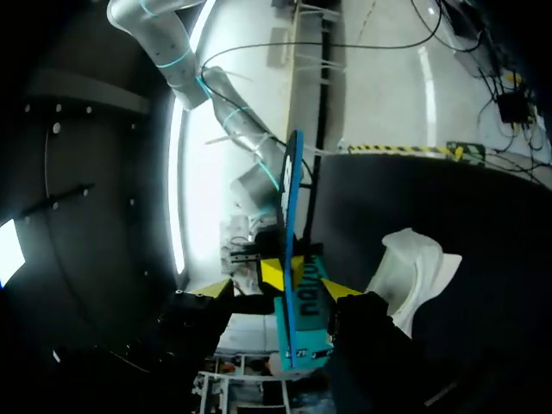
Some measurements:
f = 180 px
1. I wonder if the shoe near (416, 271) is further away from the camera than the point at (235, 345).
No
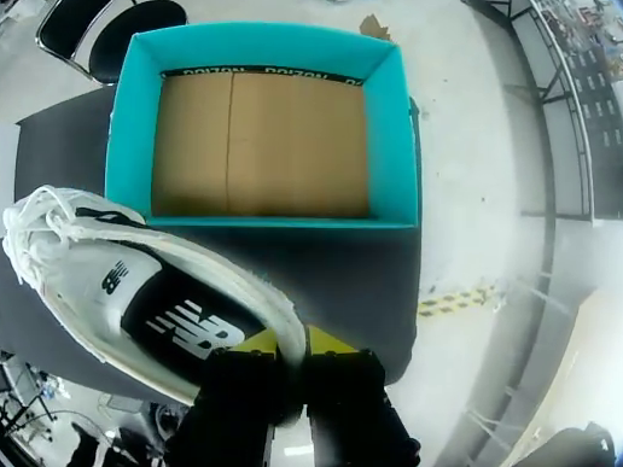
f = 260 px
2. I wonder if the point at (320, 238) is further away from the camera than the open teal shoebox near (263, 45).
Yes
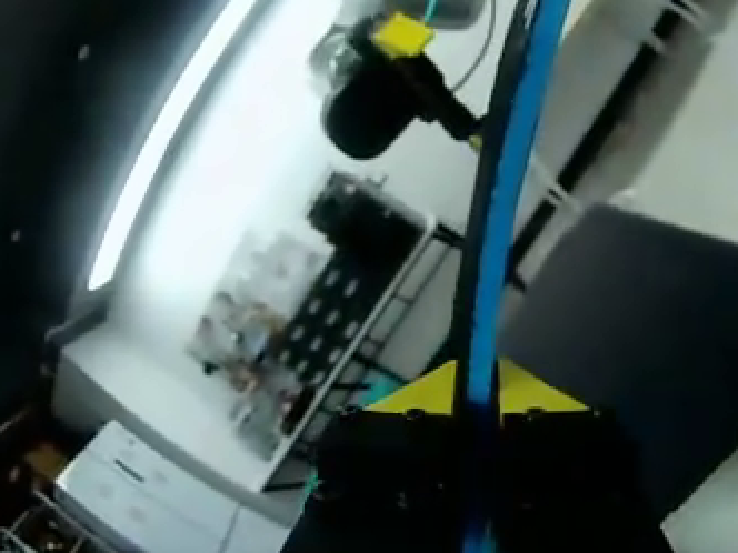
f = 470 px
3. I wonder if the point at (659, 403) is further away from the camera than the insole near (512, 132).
Yes
